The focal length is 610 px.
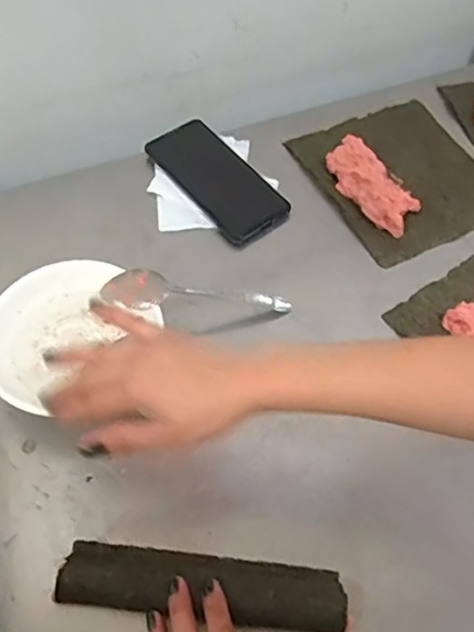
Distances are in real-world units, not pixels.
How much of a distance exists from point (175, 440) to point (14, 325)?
0.701 feet

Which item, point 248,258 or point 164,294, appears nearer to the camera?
point 164,294

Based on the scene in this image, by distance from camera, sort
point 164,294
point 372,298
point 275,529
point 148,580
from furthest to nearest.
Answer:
1. point 372,298
2. point 164,294
3. point 275,529
4. point 148,580

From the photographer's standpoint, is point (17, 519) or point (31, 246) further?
point (31, 246)

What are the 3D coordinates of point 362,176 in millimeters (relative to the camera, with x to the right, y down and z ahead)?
(128, -143, 617)

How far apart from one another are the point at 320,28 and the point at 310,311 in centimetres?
33.8

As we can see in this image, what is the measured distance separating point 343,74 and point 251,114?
0.126m

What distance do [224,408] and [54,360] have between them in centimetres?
13.6

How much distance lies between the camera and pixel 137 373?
39.2 centimetres

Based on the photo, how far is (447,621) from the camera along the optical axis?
0.438 m

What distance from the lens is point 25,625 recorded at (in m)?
0.418

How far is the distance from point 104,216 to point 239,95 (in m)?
0.235

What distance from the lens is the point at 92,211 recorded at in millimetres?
623

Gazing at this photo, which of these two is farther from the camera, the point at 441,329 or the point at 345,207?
the point at 345,207

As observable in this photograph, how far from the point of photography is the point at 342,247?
2.009 ft

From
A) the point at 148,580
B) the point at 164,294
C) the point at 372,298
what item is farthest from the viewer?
the point at 372,298

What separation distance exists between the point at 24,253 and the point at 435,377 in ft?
1.371

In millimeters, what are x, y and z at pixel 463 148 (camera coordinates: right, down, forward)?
(257, -190, 688)

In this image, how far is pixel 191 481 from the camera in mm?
488

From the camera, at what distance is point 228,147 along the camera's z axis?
66.6 centimetres

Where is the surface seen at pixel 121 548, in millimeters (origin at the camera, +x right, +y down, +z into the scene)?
(-86, 171, 449)

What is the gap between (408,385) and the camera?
1.193ft

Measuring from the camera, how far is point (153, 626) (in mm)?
409
